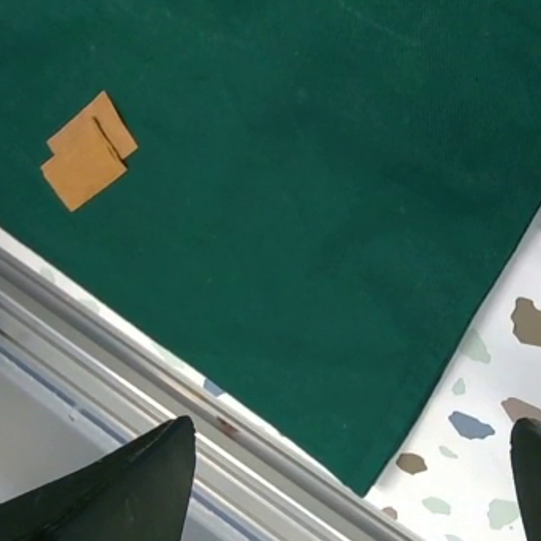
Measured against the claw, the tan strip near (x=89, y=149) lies left.
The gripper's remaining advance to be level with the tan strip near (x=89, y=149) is 6.4 in.
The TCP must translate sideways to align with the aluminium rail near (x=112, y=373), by 5.8 in to the left.
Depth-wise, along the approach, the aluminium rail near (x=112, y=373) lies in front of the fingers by 5.9 in.
